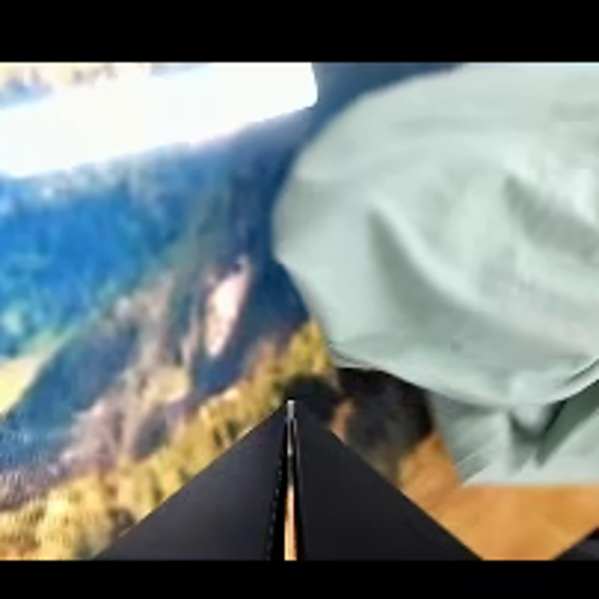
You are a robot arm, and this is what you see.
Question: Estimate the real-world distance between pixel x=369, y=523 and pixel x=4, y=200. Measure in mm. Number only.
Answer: 210

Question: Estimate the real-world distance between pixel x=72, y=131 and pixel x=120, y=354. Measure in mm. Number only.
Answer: 90

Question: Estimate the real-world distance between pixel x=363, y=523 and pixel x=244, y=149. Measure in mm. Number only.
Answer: 225

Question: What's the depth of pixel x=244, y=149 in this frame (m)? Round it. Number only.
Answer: 0.31

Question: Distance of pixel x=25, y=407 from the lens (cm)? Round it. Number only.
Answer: 27

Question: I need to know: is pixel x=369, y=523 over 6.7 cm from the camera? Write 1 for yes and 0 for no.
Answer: 1

